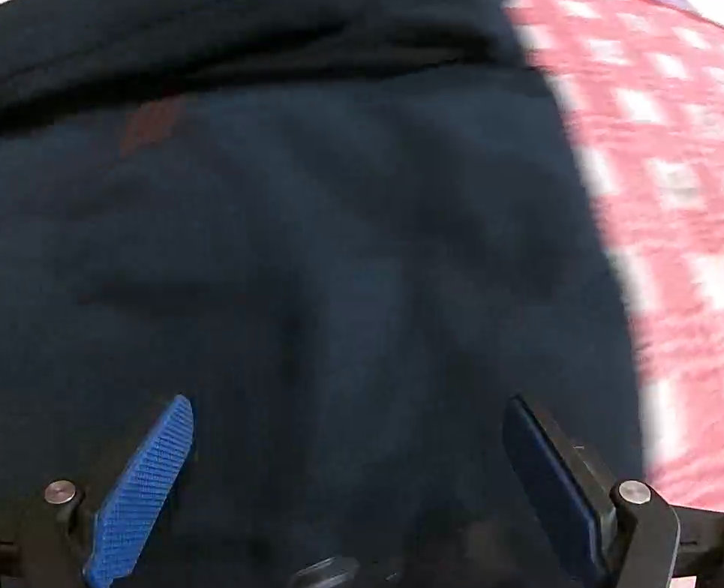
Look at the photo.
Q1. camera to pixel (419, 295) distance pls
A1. 19 centimetres

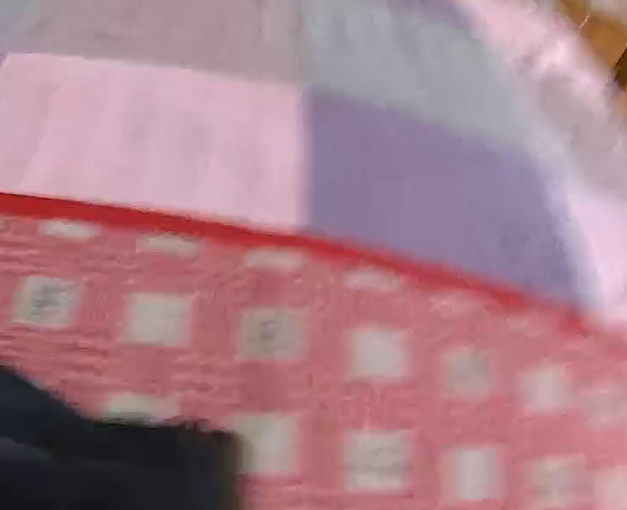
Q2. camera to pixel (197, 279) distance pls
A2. 38 centimetres

